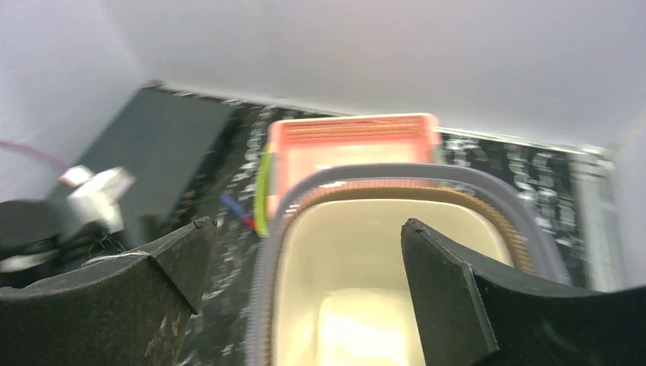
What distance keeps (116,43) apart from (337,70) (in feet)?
1.878

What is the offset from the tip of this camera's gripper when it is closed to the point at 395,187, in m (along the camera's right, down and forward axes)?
(0.082, -0.016, 0.190)

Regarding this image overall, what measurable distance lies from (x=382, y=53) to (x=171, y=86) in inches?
24.55

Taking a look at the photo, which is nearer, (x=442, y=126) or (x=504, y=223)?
(x=504, y=223)

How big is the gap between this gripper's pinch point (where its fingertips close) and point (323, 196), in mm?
192

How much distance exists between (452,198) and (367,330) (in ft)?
0.948

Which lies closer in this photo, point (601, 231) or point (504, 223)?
point (504, 223)

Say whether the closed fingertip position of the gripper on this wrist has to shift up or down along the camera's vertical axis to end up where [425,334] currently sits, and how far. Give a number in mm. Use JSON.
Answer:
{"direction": "down", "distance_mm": 34}

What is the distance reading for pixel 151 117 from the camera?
2.673 ft

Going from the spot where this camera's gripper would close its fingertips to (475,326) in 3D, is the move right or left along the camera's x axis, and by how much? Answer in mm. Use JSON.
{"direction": "right", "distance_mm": 44}

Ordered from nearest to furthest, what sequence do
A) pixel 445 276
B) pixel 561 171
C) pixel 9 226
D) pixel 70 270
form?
pixel 445 276 < pixel 9 226 < pixel 70 270 < pixel 561 171

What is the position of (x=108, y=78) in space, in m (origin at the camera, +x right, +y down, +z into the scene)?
(-0.543, -0.271, 0.825)

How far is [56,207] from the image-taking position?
12.35 inches

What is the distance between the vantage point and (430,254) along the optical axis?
109 mm

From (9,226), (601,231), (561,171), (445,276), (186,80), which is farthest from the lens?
(186,80)

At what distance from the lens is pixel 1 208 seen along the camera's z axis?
28.8 centimetres

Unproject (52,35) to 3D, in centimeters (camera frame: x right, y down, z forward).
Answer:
(-56.6, -31.5, 68.3)

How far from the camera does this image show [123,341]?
3.13 inches

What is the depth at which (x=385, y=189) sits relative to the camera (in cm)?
34.1

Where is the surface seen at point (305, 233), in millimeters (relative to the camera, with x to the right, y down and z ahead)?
(-19, 51, 355)

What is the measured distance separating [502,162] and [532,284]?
2.465 feet

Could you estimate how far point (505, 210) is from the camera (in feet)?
1.009

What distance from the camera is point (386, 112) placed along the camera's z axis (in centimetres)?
82.7

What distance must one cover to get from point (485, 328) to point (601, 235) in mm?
753

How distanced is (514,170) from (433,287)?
28.57 inches

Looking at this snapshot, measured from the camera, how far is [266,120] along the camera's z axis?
33.35 inches

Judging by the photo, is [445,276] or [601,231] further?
[601,231]
